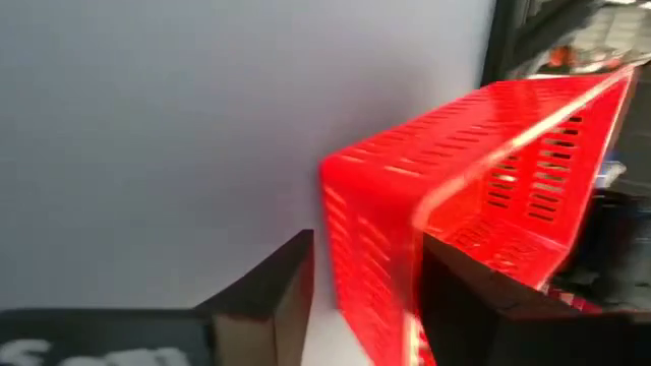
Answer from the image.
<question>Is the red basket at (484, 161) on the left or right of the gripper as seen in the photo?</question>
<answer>Right.</answer>
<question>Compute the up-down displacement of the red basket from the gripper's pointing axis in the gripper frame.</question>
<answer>2.9 cm up.</answer>
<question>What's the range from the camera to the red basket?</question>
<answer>9.4 cm.</answer>
